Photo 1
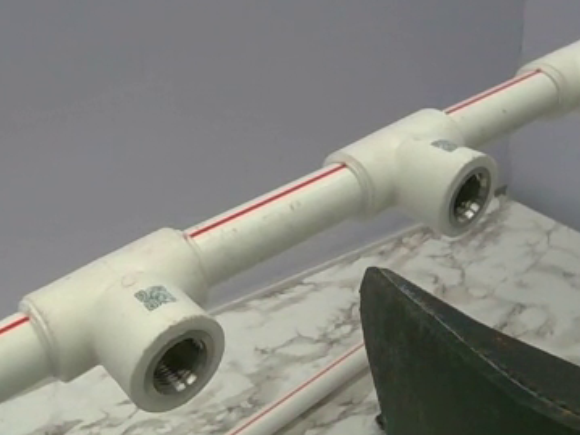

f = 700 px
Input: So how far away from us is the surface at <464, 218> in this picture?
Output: around 12.3 inches
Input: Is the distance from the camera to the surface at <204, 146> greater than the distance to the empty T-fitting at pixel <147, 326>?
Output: yes
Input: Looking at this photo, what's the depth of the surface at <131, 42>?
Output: around 25.6 inches
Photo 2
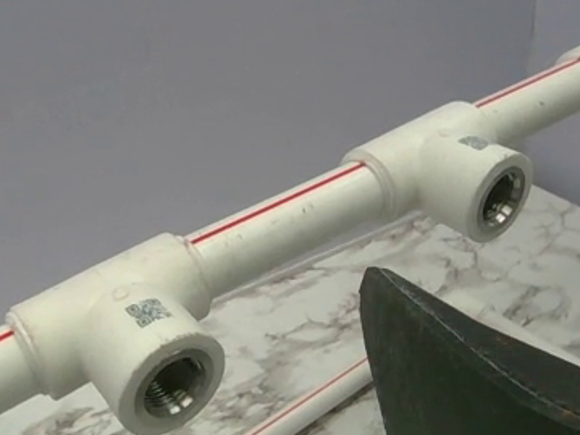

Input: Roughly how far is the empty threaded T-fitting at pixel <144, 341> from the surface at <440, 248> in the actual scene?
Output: around 28.8 inches
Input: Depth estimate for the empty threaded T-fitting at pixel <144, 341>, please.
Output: around 8.1 inches
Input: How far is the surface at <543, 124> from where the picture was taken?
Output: around 13.5 inches
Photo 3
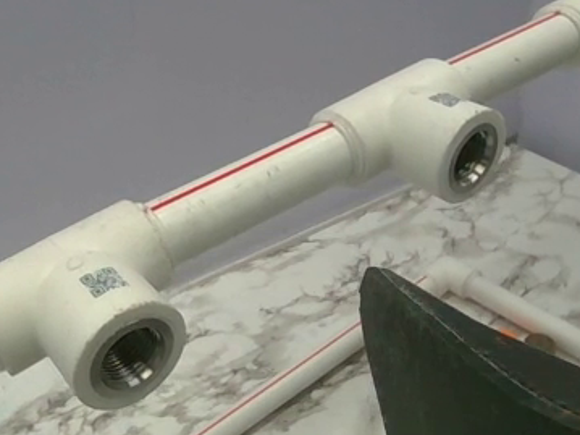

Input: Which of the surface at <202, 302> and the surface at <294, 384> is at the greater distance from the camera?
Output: the surface at <202, 302>
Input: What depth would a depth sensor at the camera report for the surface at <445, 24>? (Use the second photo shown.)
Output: around 34.1 inches
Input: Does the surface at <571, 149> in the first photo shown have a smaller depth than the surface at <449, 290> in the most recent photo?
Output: no
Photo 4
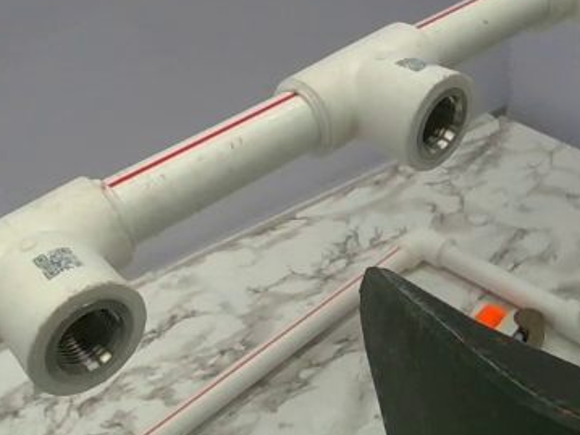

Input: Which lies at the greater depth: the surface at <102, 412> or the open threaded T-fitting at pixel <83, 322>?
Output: the surface at <102, 412>
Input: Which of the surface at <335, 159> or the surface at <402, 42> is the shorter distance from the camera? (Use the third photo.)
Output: the surface at <335, 159>
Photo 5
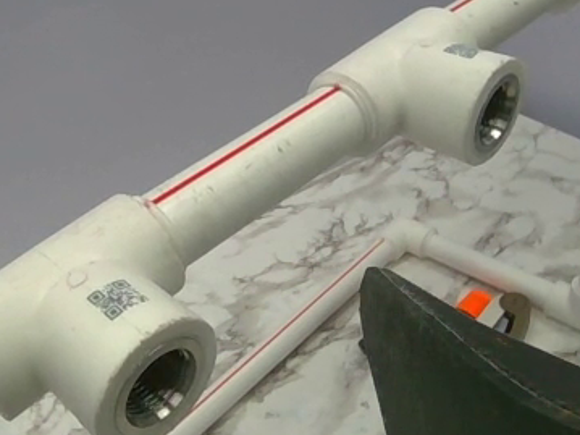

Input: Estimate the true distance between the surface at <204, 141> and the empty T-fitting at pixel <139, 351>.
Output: around 24.4 inches
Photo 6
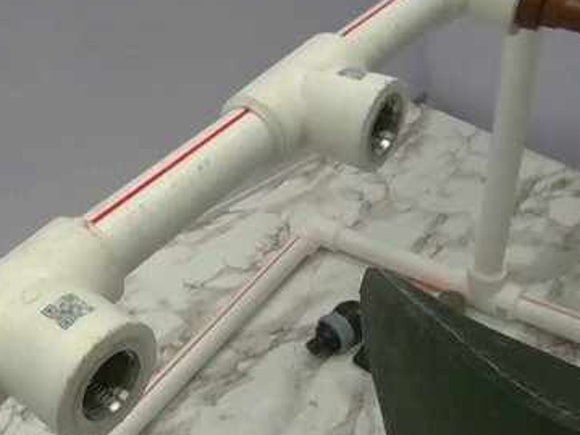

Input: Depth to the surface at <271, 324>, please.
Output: around 27.9 inches
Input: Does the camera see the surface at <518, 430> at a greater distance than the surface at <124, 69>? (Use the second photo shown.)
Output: no
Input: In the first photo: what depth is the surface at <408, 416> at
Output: around 5.0 inches
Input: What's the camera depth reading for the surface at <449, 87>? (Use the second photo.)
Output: around 36.3 inches
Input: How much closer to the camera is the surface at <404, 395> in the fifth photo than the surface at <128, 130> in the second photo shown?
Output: 21.9 inches
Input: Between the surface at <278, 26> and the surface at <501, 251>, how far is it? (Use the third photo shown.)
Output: around 13.9 inches
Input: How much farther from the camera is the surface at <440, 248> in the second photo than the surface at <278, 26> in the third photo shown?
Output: 6.7 inches
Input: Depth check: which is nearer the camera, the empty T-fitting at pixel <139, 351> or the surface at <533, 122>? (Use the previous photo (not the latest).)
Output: the empty T-fitting at pixel <139, 351>
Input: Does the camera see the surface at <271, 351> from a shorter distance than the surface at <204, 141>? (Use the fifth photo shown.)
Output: yes
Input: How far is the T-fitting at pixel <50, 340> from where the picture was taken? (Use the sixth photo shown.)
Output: around 7.0 inches
